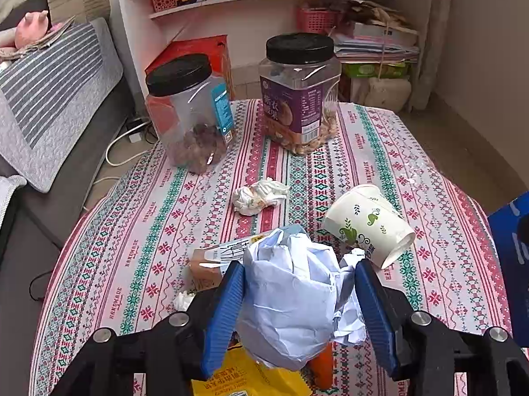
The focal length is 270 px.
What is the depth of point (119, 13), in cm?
73.4
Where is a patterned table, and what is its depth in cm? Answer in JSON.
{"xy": [416, 155], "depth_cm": 40.0}
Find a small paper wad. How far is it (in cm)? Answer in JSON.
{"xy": [259, 196], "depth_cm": 32.4}
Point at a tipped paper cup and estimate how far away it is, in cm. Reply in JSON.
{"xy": [368, 223], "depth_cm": 26.9}
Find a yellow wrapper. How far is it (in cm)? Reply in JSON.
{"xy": [244, 393], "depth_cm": 19.3}
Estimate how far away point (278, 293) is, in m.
0.10
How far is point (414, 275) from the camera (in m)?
0.28
